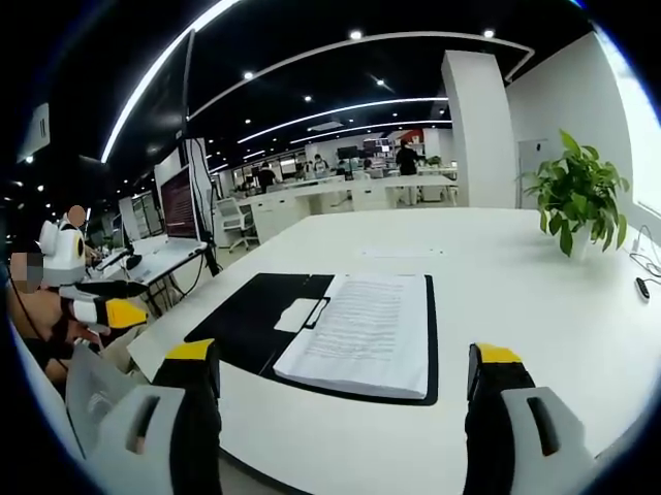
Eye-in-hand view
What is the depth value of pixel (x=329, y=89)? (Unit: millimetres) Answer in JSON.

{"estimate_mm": 3568}

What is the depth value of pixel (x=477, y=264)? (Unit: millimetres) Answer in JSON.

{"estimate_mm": 476}

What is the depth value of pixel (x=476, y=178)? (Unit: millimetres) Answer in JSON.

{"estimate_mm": 2226}

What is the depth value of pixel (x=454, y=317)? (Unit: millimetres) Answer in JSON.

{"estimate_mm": 332}

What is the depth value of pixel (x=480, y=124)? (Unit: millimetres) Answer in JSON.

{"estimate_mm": 1917}

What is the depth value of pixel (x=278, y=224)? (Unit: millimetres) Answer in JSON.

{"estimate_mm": 2850}

